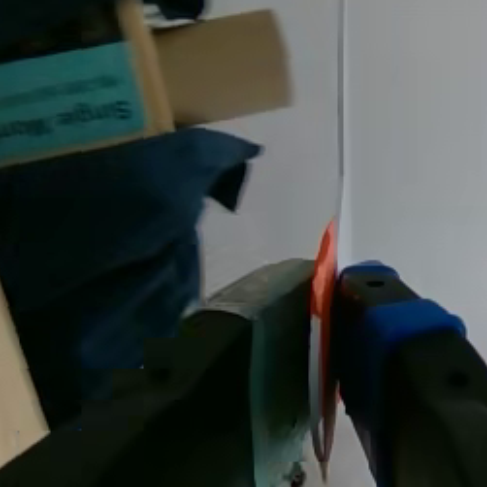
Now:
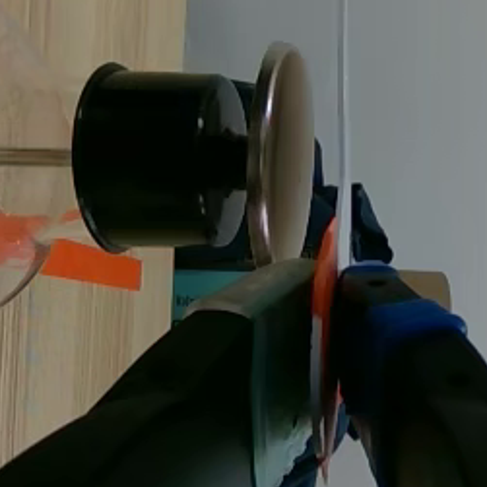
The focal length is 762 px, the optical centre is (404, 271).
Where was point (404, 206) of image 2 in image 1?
out of view
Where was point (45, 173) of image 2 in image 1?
out of view
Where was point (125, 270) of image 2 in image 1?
out of view
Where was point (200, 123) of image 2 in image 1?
moved
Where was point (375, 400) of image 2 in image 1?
on the gripper
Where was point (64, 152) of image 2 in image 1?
out of view
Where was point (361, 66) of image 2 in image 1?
out of view
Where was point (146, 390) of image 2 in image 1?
on the gripper
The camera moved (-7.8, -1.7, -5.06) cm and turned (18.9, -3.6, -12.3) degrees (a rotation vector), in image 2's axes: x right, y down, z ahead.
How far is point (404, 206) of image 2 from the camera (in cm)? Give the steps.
In image 1: out of view, so can't triangulate
Depth ≈ 111.9 cm
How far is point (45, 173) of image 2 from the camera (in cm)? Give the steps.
In image 1: out of view, so can't triangulate
Depth ≈ 15.3 cm
